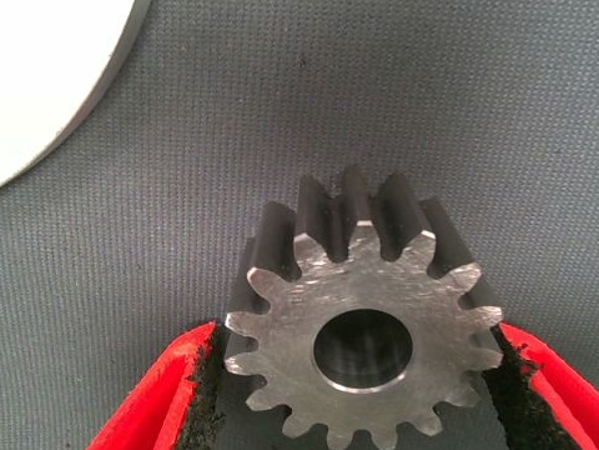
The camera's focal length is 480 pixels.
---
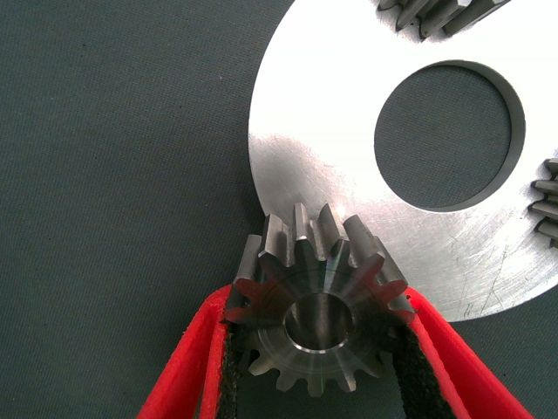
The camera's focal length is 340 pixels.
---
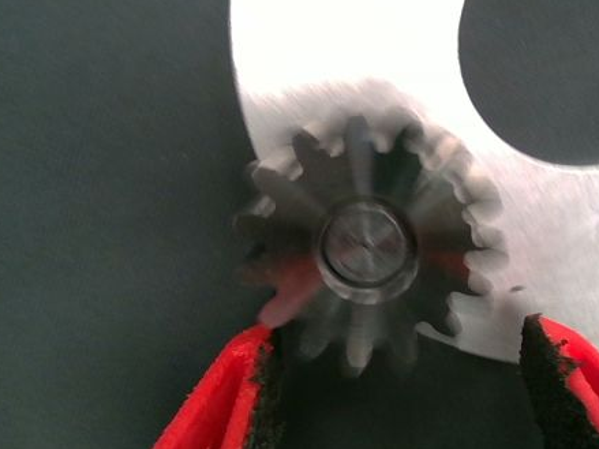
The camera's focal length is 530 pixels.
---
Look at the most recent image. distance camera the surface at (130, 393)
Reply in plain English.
Approximately 13.2 cm.

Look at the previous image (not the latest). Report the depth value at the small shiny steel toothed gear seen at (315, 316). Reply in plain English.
Estimated at 7.8 cm.

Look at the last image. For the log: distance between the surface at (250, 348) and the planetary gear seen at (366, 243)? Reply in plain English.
I'd say 2.5 cm.

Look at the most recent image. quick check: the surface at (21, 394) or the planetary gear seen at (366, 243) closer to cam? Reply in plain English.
The planetary gear seen at (366, 243).

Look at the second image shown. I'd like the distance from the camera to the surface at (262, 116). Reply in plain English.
Roughly 11.3 cm from the viewpoint.

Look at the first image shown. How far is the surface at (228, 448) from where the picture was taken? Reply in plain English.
Its depth is about 11.5 cm.

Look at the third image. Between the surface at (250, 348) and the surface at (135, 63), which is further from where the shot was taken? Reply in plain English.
Looks like the surface at (135, 63).

